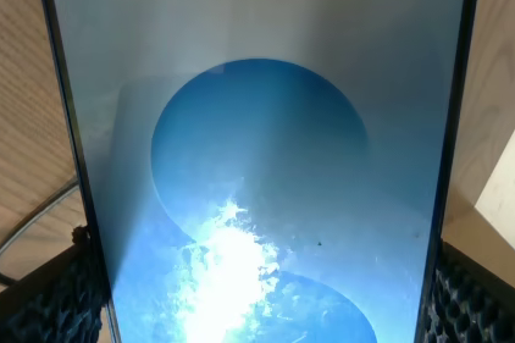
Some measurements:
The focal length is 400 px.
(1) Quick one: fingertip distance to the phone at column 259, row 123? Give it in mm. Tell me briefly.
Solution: About 39 millimetres from the phone at column 259, row 123.
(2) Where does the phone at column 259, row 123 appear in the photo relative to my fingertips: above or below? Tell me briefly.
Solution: The phone at column 259, row 123 appears above the fingertips in the photo.
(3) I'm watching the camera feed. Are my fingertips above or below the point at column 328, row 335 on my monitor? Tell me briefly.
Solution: In the picture, the fingertips are above the point at column 328, row 335.
